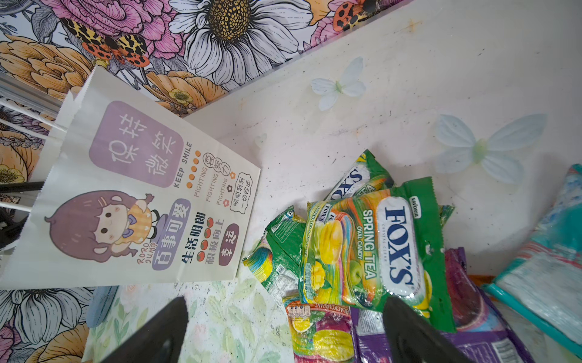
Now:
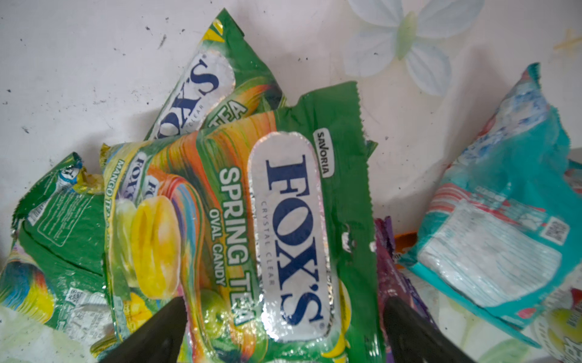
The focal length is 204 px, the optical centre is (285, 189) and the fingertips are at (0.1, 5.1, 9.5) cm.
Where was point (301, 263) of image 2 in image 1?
[401, 254]
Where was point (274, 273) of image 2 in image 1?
[387, 256]
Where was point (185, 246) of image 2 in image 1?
[345, 241]
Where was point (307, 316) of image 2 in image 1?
[404, 280]
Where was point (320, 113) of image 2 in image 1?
[412, 190]
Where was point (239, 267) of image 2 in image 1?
[370, 252]
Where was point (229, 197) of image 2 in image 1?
[366, 222]
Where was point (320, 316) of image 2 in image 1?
[412, 283]
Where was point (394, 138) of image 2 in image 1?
[478, 209]
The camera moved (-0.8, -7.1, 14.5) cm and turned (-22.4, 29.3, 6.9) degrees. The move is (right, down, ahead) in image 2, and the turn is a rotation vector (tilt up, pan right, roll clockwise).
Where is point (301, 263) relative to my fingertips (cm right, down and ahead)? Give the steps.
Same point in image 1: (401, 254)
Lens distortion: small
Corrected for the turn = (401, 254) rotated by (22.4, -29.3, -6.9) degrees = (285, 161)
Disparity in y = 161 - 263 = -102 px
Pixels from centre = 161 - 189 = -28 px
Depth = (focal length × move down - pixels from centre × move ahead) / disparity = (204 × (-7.1) - (-28) × 14.5) / (-102) = (-1448.4 - (-406)) / (-102) = -1042.4 / (-102) = 10.2 cm
Right of the camera ≈ 0.8 cm
Down from the camera ≈ 3.5 cm
From the fingertips = (right, down, depth) - fingertips = (0.8, 3.5, 10.2) - (0.1, 5.1, 9.5) = (0.7, -1.6, 0.7) cm
Between the fingers? maybe
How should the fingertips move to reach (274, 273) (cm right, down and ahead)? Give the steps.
Same point in image 1: (387, 256)
Lens distortion: small
Corrected for the turn = (387, 256) rotated by (22.4, -29.3, -6.9) degrees = (274, 165)
Disparity in y = 165 - 273 = -108 px
Pixels from centre = 165 - 189 = -24 px
Depth = (focal length × move down - pixels from centre × move ahead) / disparity = (204 × (-7.1) - (-24) × 14.5) / (-108) = (-1448.4 - (-348)) / (-108) = -1100.4 / (-108) = 10.2 cm
Right of the camera ≈ -0.5 cm
Down from the camera ≈ 3.9 cm
From the fingertips = (right, down, depth) - fingertips = (-0.5, 3.9, 10.2) - (0.1, 5.1, 9.5) = (-0.6, -1.2, 0.7) cm
Between the fingers? maybe
